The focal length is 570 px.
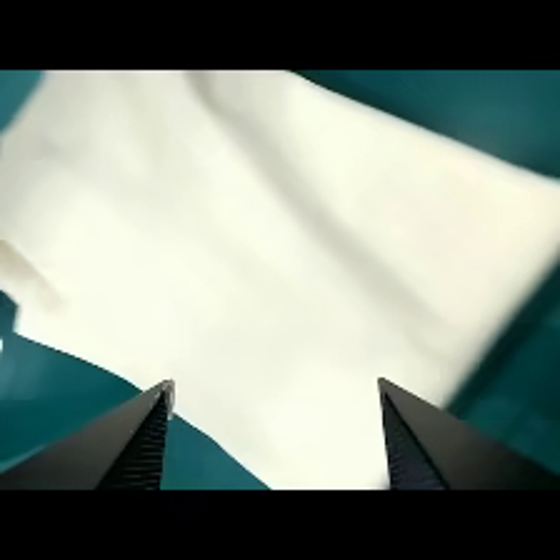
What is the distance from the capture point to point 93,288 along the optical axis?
14.22 inches

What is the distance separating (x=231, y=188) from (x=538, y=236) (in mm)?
148

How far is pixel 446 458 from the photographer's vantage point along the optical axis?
4.96 inches

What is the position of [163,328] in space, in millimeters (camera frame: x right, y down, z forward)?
(-47, 10, 336)

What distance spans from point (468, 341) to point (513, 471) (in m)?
0.14

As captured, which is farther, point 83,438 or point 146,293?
point 146,293

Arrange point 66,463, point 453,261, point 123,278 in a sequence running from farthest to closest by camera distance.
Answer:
1. point 123,278
2. point 453,261
3. point 66,463

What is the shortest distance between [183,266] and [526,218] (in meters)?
0.17

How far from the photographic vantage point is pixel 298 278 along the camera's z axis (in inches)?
11.33

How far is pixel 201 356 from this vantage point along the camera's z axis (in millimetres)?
324

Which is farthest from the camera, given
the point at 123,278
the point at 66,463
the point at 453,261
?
the point at 123,278

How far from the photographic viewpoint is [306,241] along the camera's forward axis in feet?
0.94

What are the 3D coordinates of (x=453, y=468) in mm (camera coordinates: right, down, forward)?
(45, 34, 123)

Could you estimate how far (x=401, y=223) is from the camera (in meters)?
0.26

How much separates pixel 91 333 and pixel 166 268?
2.97 inches

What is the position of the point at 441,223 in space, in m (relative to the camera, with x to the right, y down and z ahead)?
(0.087, -0.039, 0.253)

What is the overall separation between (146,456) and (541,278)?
17.8 centimetres

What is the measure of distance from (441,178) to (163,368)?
0.605 feet

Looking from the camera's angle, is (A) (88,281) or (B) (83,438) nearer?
(B) (83,438)

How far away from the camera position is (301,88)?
11.10 inches

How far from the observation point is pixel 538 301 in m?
0.23

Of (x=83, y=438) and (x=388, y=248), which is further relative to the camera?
(x=388, y=248)

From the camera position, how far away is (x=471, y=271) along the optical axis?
0.25 meters
